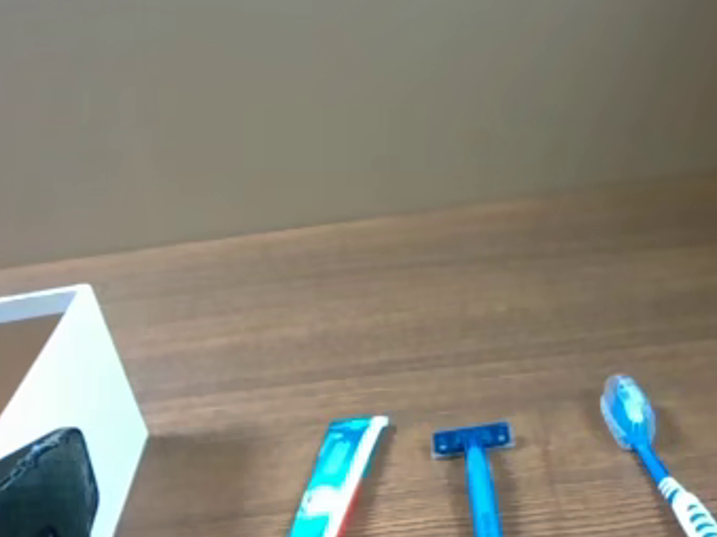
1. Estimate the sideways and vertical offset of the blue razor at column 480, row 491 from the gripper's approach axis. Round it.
2 centimeters right and 17 centimeters down
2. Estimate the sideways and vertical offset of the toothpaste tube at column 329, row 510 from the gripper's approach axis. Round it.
5 centimeters left and 18 centimeters down
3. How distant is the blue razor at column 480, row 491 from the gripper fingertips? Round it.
roughly 24 centimeters
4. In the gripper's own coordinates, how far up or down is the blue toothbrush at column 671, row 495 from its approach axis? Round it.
17 centimeters down
